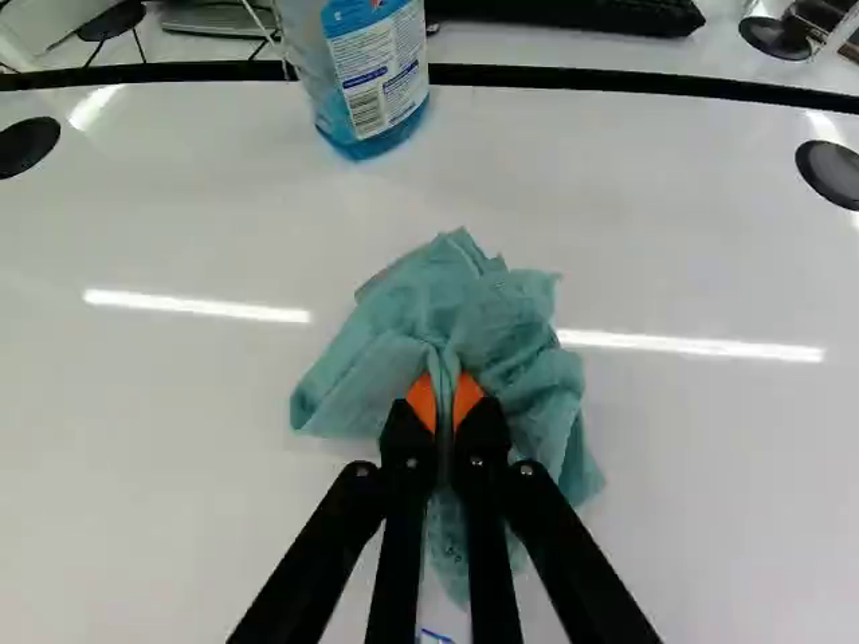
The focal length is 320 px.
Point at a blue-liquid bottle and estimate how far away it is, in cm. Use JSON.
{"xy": [356, 52], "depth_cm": 22.1}
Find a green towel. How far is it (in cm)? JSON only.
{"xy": [446, 309], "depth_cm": 15.2}
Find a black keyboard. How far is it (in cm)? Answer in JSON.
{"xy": [661, 19], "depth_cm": 33.8}
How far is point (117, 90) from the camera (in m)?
0.334
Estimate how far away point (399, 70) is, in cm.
25.0
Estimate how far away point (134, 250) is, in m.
0.261
